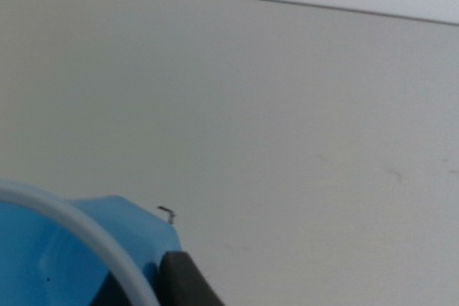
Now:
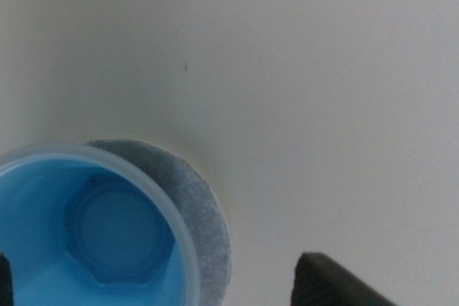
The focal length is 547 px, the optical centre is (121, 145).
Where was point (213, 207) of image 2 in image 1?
out of view
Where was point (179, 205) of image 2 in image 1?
out of view
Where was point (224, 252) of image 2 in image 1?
out of view
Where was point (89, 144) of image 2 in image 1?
out of view
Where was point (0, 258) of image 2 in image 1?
on the gripper
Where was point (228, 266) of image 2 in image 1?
out of view
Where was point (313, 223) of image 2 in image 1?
out of view
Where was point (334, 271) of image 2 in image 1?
on the gripper
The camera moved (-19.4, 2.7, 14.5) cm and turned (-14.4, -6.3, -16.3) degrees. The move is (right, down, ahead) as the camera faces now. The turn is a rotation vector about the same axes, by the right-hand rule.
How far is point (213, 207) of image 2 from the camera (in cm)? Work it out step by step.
Same point in image 1: out of view, so can't triangulate
Depth ≈ 21.6 cm
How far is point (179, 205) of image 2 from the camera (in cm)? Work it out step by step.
Same point in image 1: out of view, so can't triangulate
Depth ≈ 21.4 cm
